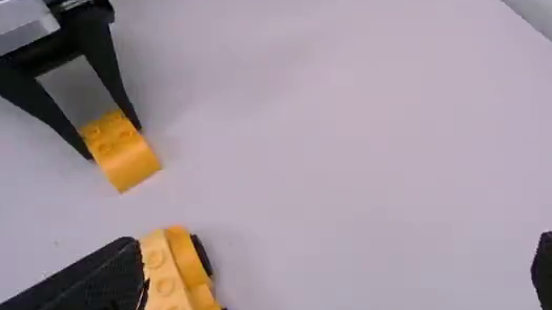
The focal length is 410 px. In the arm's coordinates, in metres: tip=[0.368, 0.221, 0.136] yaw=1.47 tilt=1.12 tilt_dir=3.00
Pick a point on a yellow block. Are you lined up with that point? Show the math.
Yellow block: at (120, 149)
Where the gripper would land if lowered vertically: below the picture
Error right in the picture ~ -0.138 m
Error up in the picture ~ 0.118 m
Picture right, in the arm's axes = (cos(yaw), sin(yaw)) = (cos(1.47), sin(1.47)) = (0.101, 0.995)
Picture up, in the arm's axes = (-sin(yaw), cos(yaw)) = (-0.995, 0.101)
Move = error right * picture right + error up * picture up = -0.138 * (0.101, 0.995) + 0.118 * (-0.995, 0.101) = (-0.131, -0.125) m
Target = tip + move = (0.368, 0.221) + (-0.131, -0.125) = (0.237, 0.096) m
Distance to move = sqrt((-0.131)**2 + (-0.125)**2) = 0.181 m
Lined up (within 0.02 m)? 0.181 >= 0.02, so no
